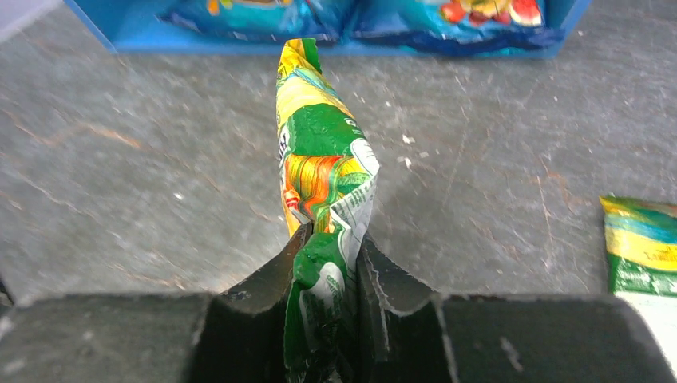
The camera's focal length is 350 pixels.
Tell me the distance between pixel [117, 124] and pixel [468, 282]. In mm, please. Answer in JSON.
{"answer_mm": 386}
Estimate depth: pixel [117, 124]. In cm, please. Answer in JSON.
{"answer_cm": 37.3}
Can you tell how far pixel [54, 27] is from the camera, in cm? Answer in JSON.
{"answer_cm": 44.6}
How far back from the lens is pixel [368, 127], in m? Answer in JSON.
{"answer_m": 0.344}
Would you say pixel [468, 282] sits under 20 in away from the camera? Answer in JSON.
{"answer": true}
